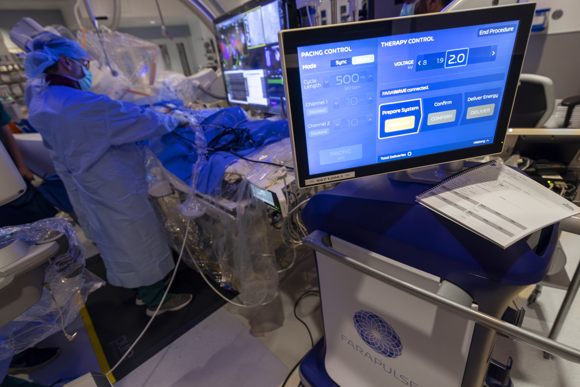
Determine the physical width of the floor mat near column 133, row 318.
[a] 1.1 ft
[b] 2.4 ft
[b]
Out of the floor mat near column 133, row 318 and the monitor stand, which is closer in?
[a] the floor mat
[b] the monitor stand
[b]
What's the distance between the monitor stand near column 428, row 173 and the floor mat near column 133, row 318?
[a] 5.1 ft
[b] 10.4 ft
[a]
